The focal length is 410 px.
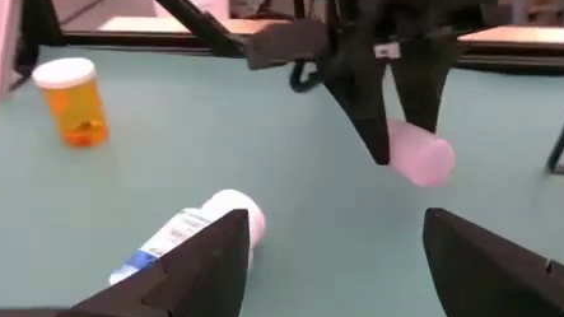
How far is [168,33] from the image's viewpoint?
0.535 metres

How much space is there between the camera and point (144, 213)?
0.968ft

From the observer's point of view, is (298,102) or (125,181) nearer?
(125,181)

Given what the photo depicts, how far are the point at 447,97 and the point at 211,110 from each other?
0.241 meters

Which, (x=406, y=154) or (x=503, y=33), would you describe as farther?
(x=503, y=33)

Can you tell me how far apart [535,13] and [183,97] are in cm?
342.3

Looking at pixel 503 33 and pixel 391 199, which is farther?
pixel 503 33

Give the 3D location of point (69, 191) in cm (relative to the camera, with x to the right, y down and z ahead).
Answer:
(-16.0, 2.5, 31.5)

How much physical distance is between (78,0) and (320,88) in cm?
348.8

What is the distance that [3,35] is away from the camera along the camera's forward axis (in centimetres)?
43.3

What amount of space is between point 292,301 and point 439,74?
0.570 feet

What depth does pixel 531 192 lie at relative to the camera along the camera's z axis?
1.003 ft

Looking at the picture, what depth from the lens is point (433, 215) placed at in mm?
100

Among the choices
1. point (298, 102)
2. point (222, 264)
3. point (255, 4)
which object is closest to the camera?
point (222, 264)

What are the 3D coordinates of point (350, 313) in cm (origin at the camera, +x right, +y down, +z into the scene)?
(3.9, 8.7, 22.9)

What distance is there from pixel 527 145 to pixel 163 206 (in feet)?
1.014

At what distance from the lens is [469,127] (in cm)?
37.5

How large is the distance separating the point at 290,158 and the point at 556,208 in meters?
0.203

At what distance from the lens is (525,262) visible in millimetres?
71

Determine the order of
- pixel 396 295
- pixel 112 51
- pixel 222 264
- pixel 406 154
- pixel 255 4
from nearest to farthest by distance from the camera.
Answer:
pixel 222 264, pixel 396 295, pixel 406 154, pixel 112 51, pixel 255 4

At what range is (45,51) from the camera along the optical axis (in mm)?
490

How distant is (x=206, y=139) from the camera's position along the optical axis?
1.199 feet

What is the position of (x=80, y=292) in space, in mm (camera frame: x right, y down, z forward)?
(-117, 78, 243)
